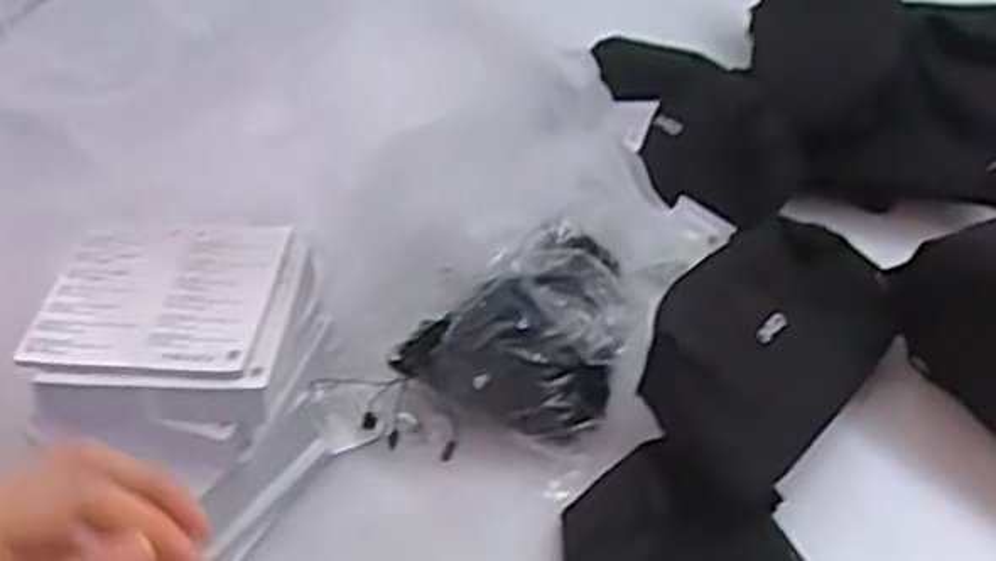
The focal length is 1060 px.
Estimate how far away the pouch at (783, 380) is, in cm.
53.2
